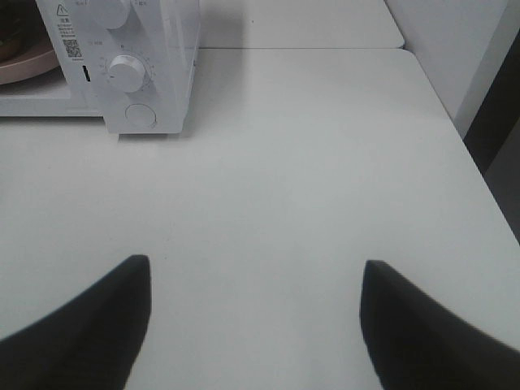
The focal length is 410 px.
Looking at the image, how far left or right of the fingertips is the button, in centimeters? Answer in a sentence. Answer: To be in line with the button, the fingertips should slide 13.7 centimeters to the left.
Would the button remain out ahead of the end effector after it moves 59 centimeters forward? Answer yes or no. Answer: no
